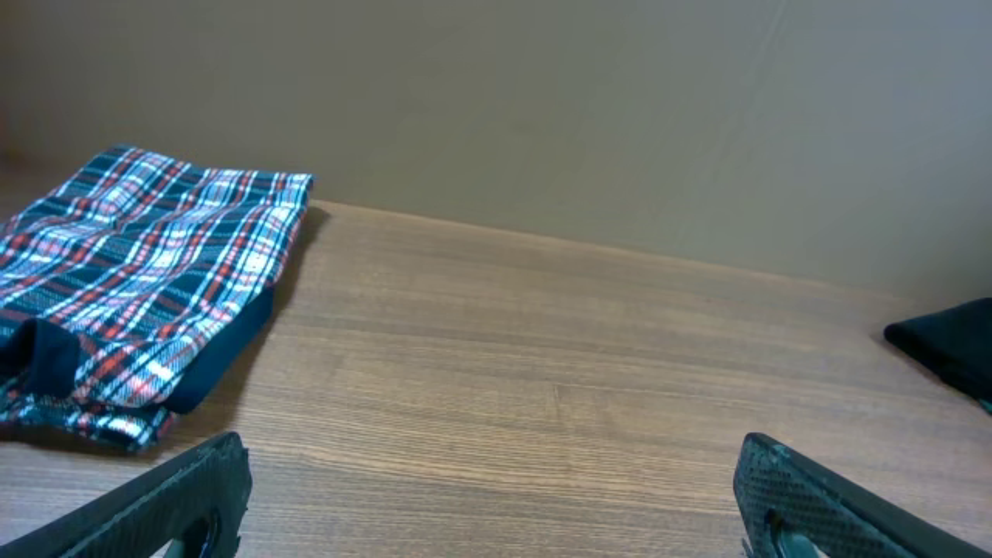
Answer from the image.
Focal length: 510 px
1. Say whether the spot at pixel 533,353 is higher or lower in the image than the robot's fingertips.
higher
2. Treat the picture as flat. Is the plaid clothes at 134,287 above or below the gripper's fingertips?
above
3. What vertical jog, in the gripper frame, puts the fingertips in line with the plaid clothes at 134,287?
9.1 centimeters down
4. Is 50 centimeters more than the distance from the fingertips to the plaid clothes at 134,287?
yes
